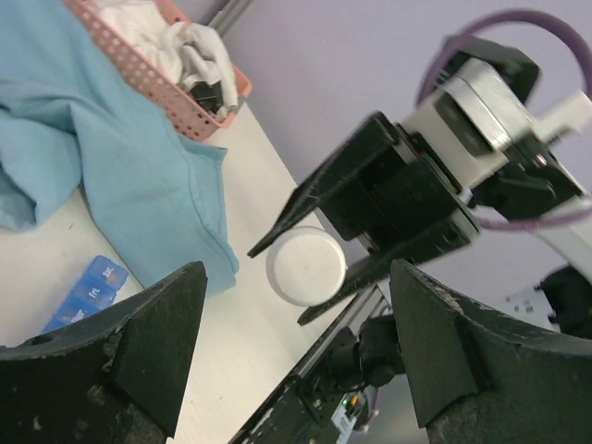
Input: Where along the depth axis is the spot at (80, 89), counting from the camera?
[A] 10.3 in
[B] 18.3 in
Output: [B]
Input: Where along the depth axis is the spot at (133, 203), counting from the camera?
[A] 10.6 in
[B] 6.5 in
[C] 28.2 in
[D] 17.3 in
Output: [D]
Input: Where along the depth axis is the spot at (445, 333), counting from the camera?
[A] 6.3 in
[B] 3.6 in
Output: [B]
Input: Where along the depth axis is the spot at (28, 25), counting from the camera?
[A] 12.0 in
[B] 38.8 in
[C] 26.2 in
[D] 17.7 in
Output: [D]
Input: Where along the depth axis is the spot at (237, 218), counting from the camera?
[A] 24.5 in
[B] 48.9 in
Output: [A]
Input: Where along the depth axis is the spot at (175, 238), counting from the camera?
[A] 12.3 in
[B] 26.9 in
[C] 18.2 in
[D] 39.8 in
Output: [C]
